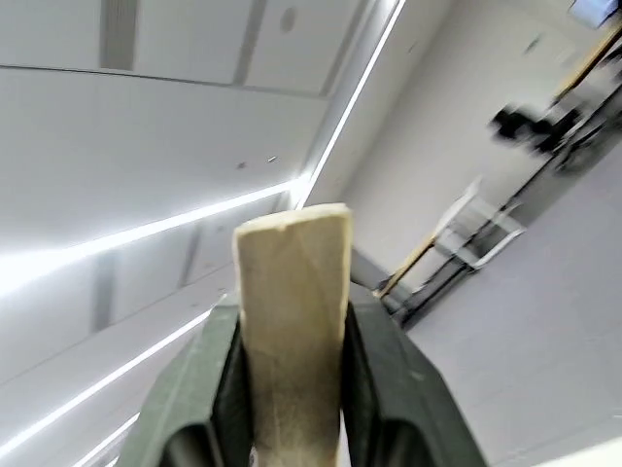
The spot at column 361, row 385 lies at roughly 0.06 metres from the camera.
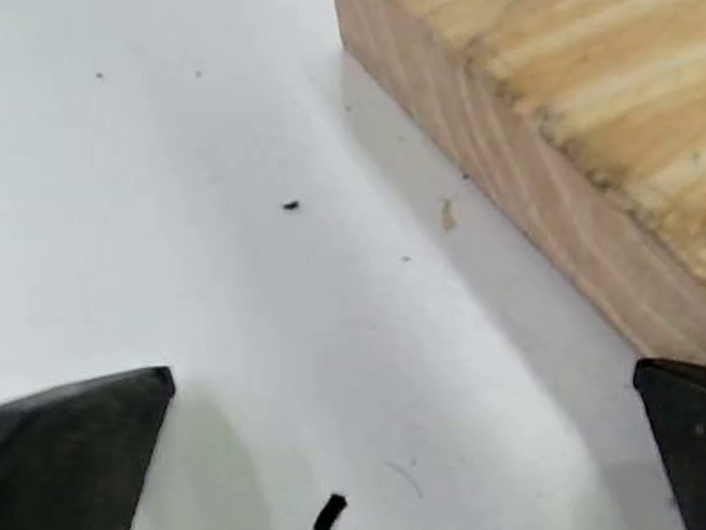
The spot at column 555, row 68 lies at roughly 0.10 metres from the camera.
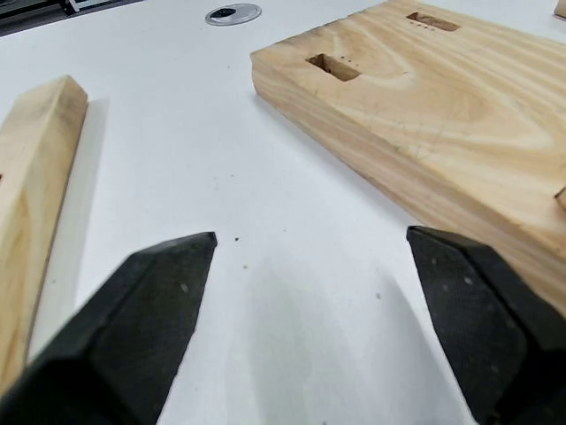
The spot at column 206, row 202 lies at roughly 0.14 metres from the camera.
